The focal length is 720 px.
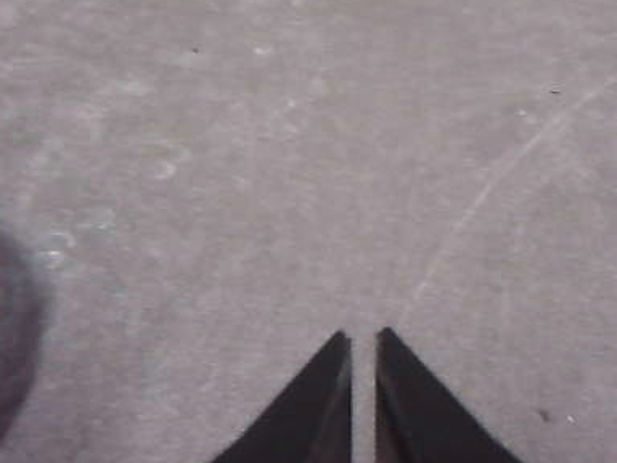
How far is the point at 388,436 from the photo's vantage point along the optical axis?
108mm

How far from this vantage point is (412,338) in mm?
279

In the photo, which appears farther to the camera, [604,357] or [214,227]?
[214,227]

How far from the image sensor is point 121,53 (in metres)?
0.43

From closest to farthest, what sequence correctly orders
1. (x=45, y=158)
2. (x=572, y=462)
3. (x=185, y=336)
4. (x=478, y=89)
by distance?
1. (x=572, y=462)
2. (x=185, y=336)
3. (x=45, y=158)
4. (x=478, y=89)

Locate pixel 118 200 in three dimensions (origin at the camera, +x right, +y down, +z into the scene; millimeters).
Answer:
(-84, -14, 327)

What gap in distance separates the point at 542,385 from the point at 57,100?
0.28 metres

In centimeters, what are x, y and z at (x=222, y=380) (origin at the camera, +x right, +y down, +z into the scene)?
(-2.9, 5.1, 25.8)

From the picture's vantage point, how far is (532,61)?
18.90 inches

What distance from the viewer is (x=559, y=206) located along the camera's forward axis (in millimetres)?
354

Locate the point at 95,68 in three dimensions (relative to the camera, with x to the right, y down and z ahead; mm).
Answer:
(-120, -92, 414)

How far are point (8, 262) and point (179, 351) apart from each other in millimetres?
81

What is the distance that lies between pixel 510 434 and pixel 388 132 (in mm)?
190

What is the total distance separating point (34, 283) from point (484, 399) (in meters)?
0.17

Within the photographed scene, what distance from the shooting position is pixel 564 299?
30.3 centimetres

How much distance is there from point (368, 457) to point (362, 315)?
2.43 inches

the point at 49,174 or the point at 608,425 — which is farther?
the point at 49,174

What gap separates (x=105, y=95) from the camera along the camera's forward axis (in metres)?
0.39

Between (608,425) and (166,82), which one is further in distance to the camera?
(166,82)

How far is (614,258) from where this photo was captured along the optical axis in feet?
1.07

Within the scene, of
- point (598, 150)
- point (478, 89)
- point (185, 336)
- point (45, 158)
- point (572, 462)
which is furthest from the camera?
point (478, 89)

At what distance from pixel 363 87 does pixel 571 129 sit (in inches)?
4.92

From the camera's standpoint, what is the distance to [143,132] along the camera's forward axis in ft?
1.21
